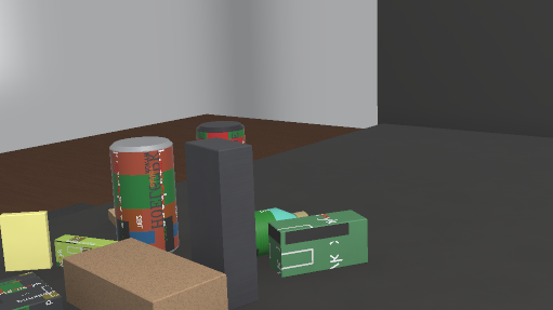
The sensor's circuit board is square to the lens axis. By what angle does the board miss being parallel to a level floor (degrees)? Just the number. 78
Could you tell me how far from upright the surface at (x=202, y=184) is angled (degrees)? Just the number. 0
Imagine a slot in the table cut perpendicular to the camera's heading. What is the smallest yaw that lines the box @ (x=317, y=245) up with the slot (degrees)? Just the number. 20
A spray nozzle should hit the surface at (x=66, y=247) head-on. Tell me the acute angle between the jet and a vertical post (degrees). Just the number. 89
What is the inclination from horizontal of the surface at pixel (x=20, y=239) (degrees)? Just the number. 90
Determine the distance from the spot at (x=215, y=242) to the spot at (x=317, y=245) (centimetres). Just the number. 12.3
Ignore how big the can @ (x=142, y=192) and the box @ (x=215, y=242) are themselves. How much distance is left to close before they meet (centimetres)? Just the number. 10.0
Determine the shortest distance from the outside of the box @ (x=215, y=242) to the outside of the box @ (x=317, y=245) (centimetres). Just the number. 4.8
